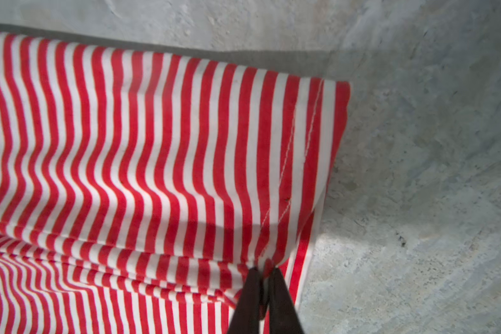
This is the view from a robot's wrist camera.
Q: Relative to the hand, does the striped cloth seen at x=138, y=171 fall on the left or right? Answer in JSON.
A: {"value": "left"}
Q: What distance separates the striped cloth from the camera in mm? Answer in JSON.
A: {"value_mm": 108}
Q: How far up or down in the gripper frame must the TCP shift to be aligned with the striped cloth in mm? Answer in JSON. Use signs: + is up.
A: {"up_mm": 33}
